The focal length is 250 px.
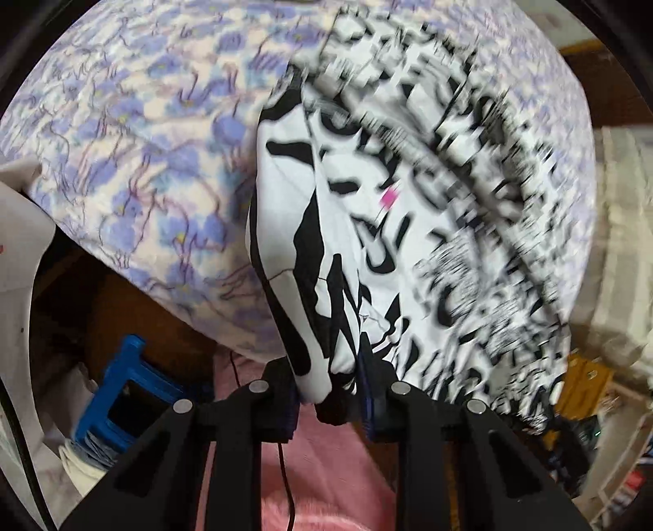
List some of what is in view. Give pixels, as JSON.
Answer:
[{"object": "flowered bed cover", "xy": [135, 135]}, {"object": "pink cloth", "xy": [327, 470]}, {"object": "blue plastic stool", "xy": [123, 392]}, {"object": "black-and-white printed garment", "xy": [367, 229]}]

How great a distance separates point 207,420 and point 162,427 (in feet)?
0.051

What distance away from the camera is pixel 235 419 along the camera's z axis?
0.063 metres

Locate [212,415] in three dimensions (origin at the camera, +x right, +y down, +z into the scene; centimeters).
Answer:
(-3.6, 4.4, 6.5)

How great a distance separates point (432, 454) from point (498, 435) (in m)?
0.025

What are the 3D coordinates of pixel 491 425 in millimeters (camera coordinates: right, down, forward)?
(52, 46, 56)

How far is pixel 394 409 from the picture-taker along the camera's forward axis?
72 mm

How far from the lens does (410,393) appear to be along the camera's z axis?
0.244 ft

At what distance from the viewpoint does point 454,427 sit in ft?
0.208

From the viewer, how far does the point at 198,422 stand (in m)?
0.062

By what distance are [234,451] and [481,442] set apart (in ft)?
0.226

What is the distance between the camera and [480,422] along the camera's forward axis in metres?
0.058

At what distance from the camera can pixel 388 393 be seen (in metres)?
0.077

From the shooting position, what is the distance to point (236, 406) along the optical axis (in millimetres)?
69
